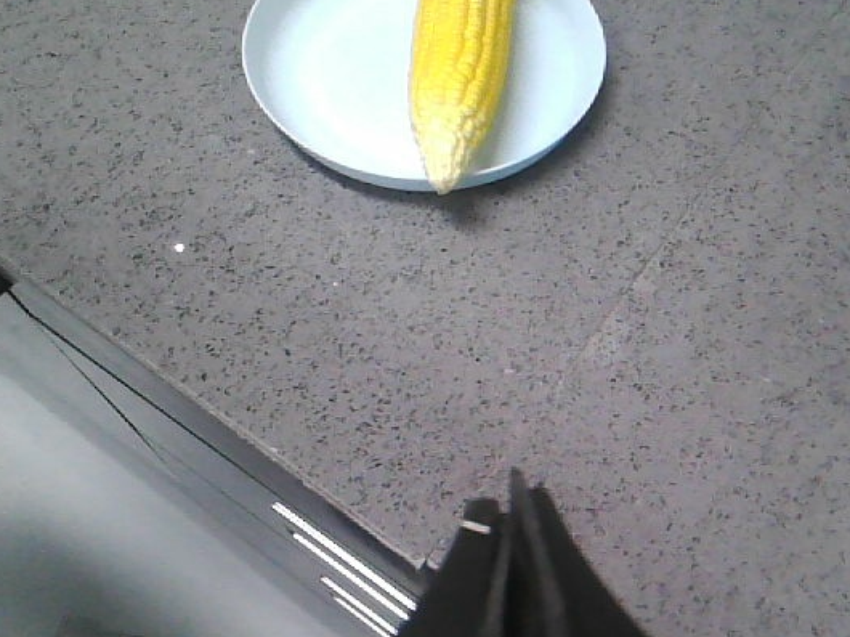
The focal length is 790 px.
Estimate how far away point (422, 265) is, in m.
0.362
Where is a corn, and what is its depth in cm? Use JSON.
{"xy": [465, 10], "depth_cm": 37.1}
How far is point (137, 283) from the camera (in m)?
0.348
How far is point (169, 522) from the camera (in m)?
1.204
